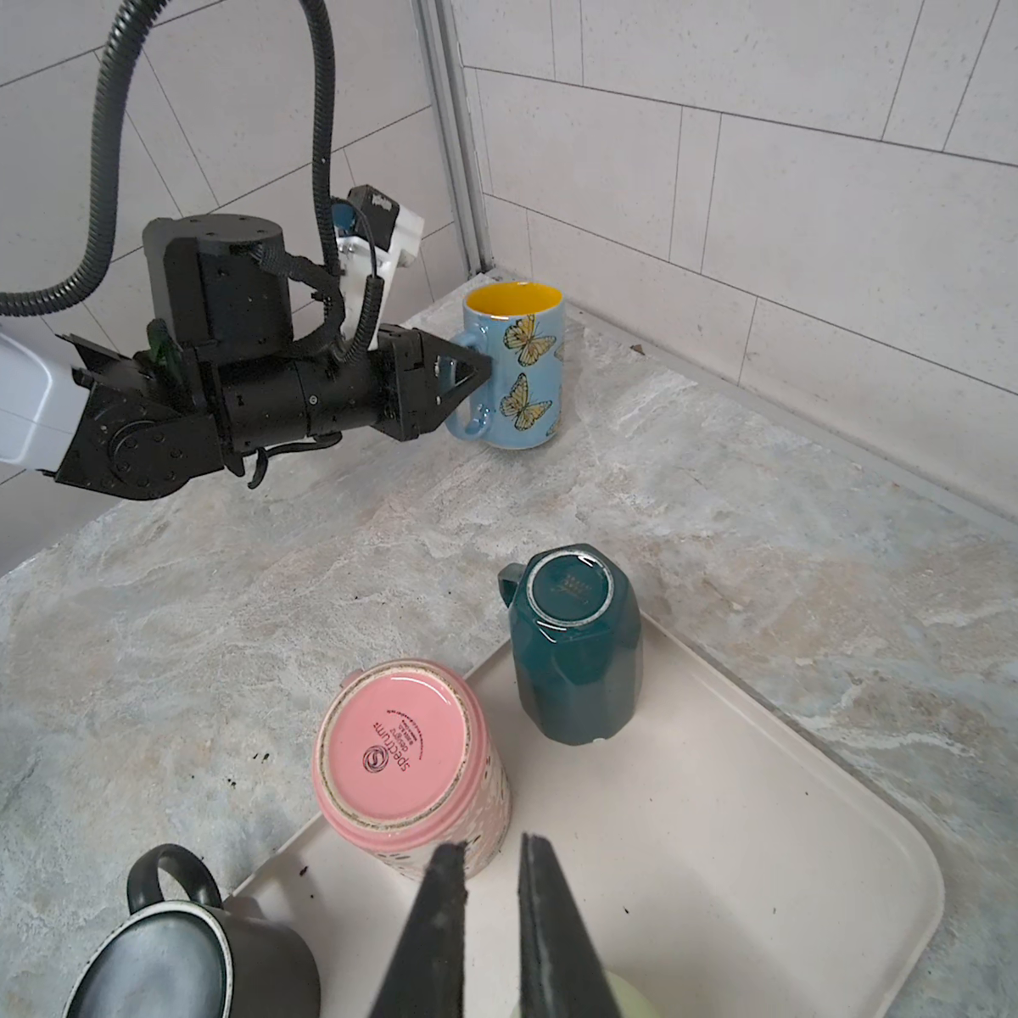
Operator: Sweeping your eyes across this photo in one direction, from which side, right or left, should you start so that the pink mug near column 411, row 774 is seen before the teal mug near column 572, row 651? Format: JSON
Robot: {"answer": "left"}
Operator: To stack the teal mug near column 572, row 651 on top of the pink mug near column 411, row 774, which way across the picture must the teal mug near column 572, row 651 be moved, left or right? Format: JSON
Robot: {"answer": "left"}
